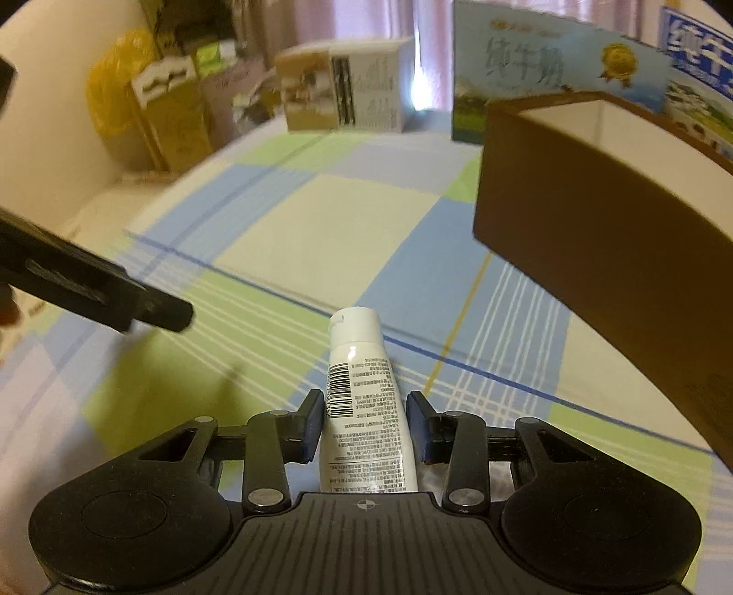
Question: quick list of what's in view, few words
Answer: white bottle, black gripper, cardboard boxes, checked tablecloth, yellow bag

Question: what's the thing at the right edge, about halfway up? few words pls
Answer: a brown cardboard box

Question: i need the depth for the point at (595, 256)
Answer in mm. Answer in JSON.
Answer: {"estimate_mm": 177}

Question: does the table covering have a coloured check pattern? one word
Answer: yes

